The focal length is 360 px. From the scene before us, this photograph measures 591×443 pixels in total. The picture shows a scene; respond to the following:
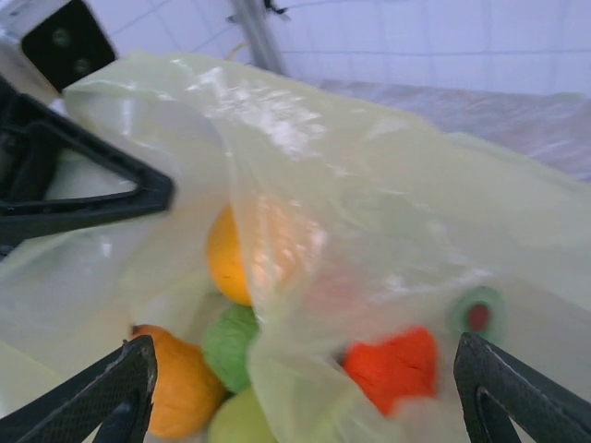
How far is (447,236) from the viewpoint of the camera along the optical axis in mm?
293

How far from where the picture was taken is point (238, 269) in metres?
0.216

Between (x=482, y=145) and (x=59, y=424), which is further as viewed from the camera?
(x=482, y=145)

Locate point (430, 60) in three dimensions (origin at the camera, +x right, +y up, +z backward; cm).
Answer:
(17.8, 21.8, -48.5)

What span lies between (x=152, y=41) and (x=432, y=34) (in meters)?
0.425

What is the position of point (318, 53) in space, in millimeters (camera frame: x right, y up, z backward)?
(33, 292, -622)

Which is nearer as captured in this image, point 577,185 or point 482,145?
point 577,185

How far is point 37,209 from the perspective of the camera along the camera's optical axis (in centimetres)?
14.5

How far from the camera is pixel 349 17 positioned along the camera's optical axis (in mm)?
529

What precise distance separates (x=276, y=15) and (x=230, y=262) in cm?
56.4

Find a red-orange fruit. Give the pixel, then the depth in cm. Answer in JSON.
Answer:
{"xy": [392, 365], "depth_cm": 20.7}

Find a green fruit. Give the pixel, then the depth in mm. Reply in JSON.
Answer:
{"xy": [232, 346], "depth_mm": 242}

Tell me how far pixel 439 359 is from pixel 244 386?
132 mm

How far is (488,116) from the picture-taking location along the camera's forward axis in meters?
0.404

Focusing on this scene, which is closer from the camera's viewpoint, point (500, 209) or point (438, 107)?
point (500, 209)

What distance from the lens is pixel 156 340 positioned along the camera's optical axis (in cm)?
25.1

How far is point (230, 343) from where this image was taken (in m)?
0.243

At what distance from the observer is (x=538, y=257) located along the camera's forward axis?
269mm

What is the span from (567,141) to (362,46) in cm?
32.5
